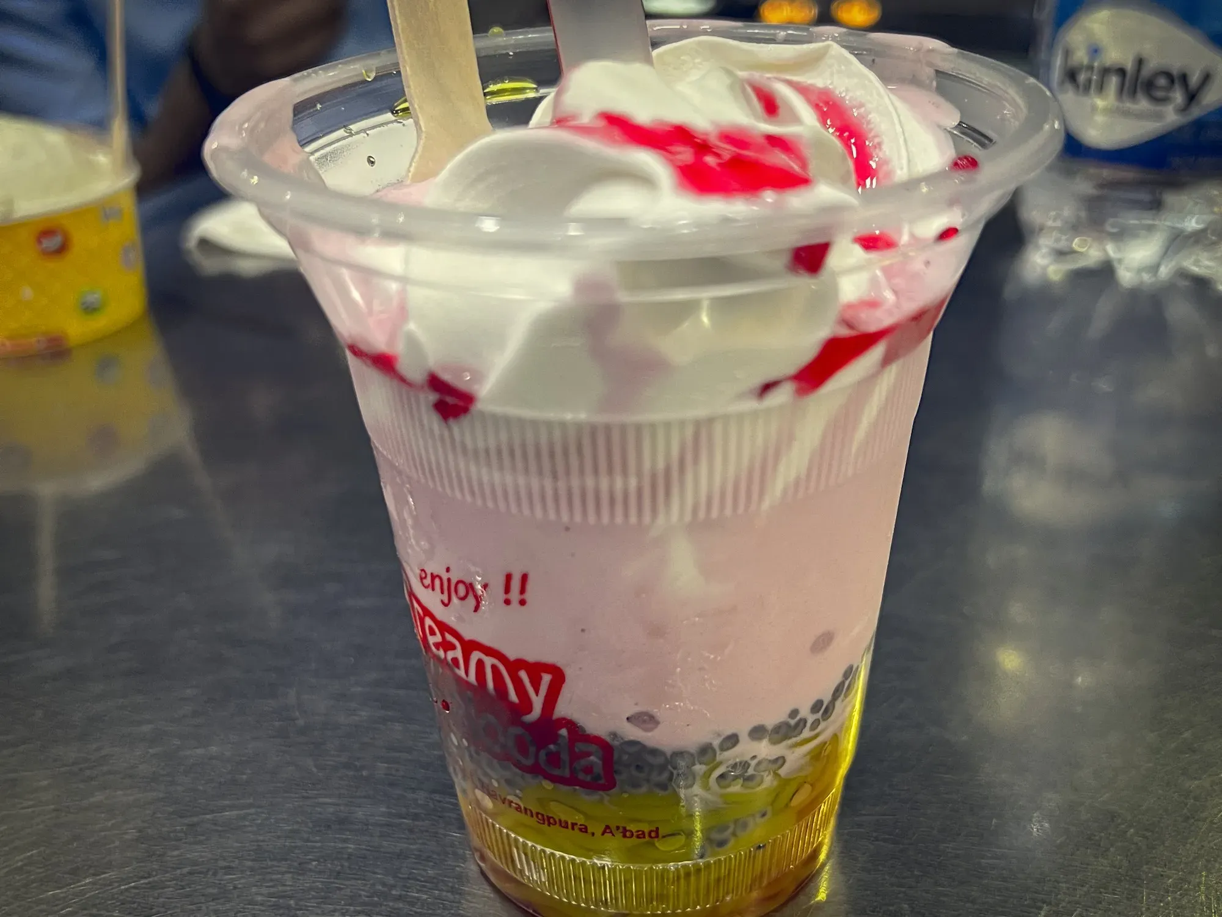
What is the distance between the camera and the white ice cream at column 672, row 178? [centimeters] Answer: around 17.8cm
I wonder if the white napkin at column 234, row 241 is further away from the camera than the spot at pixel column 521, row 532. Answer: yes
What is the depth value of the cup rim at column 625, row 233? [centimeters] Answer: around 16.6cm
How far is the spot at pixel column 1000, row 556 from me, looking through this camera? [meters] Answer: around 0.308m
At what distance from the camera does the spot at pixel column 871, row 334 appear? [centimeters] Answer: around 18.5cm
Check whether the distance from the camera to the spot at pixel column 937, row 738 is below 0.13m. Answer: no
